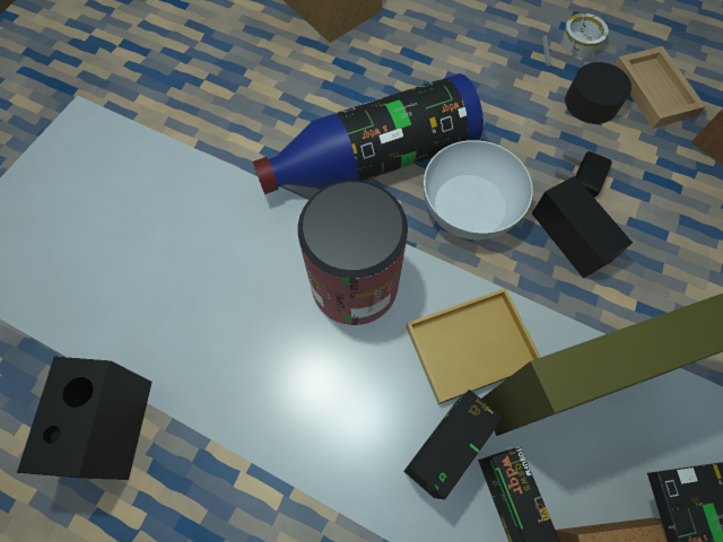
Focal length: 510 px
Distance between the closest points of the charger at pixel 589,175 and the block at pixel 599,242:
0.6 inches
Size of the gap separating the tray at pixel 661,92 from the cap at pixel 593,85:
0.6 inches
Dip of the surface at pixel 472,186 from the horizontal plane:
0 degrees
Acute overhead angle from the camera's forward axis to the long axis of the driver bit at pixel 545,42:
1 degree
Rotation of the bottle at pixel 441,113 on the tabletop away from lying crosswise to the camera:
22 degrees
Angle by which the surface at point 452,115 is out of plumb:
52 degrees
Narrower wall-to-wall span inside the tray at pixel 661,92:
1.4 inches
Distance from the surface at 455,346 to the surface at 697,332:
6.8 inches
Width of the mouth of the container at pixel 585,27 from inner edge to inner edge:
1.4 inches
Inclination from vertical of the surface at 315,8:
0 degrees
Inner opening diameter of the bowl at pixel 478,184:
3.5 inches
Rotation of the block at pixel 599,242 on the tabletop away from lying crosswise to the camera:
61 degrees
